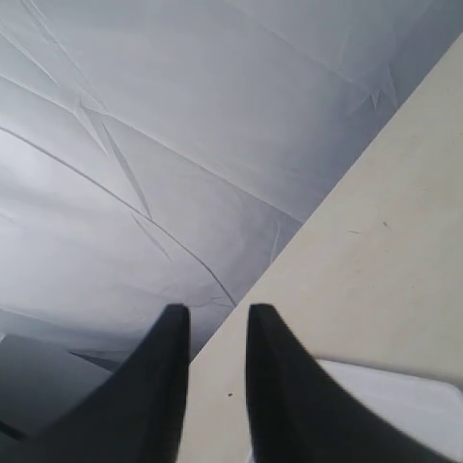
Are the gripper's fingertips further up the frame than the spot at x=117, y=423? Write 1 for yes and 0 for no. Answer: 1.
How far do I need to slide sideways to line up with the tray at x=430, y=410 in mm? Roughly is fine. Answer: The left/right displacement of the tray at x=430, y=410 relative to the tool tip is 148 millimetres to the right.
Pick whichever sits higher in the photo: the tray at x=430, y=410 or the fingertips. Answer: In the photo, the fingertips appear higher than the tray at x=430, y=410.
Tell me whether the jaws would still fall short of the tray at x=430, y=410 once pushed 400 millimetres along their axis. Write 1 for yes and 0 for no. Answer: 0
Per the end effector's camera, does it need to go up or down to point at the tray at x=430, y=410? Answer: In image space, the end effector points at the tray at x=430, y=410 after moving down.
